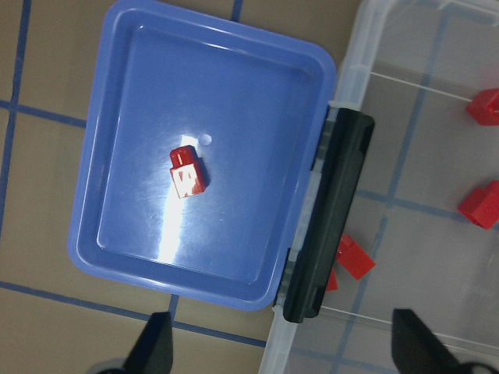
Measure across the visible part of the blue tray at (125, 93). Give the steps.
Real size ~ 32.5 cm
Edges: (160, 290), (228, 21)
Size in the image = sqrt((228 - 160)**2 + (290 - 21)**2) = 277 px
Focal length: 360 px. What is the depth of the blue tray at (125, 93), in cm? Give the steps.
Depth = focal length * real size / size in the image = 360 * 32.5 / 277 = 42.2 cm
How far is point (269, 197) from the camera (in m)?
0.457
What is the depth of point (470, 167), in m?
0.452
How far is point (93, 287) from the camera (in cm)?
47.7
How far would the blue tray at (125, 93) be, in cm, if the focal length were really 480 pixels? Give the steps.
Depth = focal length * real size / size in the image = 480 * 32.5 / 277 = 56.3 cm
